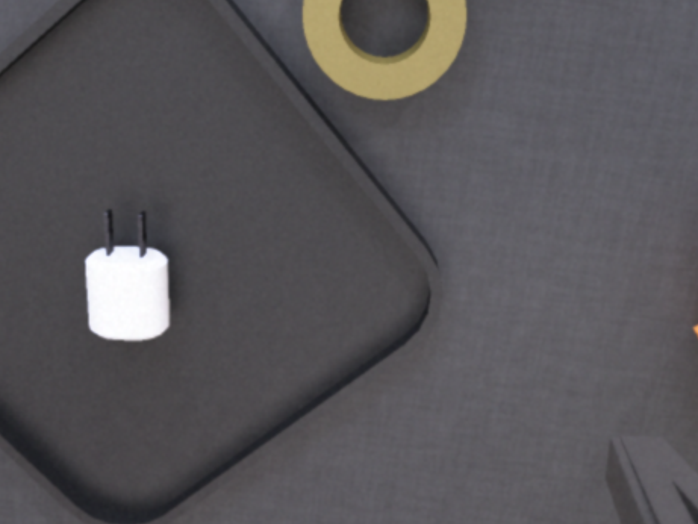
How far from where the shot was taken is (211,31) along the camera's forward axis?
1.131ft

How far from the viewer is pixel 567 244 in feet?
1.216

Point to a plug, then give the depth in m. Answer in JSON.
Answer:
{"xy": [127, 288], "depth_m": 0.354}

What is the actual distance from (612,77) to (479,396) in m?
0.141

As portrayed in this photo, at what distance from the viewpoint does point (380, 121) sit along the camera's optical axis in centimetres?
35.7

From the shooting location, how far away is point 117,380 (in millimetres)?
394

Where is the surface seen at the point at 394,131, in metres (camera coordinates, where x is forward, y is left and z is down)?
(0.358, -0.017, -0.050)

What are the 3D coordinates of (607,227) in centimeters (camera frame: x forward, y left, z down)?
(36.8, -10.3, -1.4)

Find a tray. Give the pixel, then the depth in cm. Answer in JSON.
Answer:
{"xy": [218, 203], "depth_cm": 36.7}

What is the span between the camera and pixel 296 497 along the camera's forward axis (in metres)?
0.414

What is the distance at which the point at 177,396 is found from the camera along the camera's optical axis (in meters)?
0.395

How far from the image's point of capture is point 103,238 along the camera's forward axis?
0.373 metres

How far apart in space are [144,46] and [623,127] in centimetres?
18.2

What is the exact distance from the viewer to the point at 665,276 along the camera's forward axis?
37.4 cm

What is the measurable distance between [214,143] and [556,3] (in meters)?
0.137
